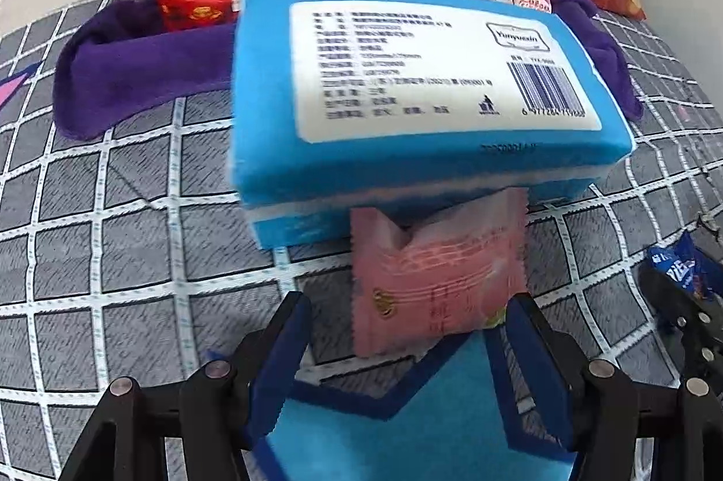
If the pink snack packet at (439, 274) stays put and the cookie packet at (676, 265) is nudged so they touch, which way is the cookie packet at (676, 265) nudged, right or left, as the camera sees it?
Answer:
Left
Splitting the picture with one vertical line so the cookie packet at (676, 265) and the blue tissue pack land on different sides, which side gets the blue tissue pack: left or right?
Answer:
Left
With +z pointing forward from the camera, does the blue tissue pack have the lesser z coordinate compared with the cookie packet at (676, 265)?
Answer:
Yes
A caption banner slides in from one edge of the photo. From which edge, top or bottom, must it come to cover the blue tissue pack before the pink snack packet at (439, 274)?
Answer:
Top
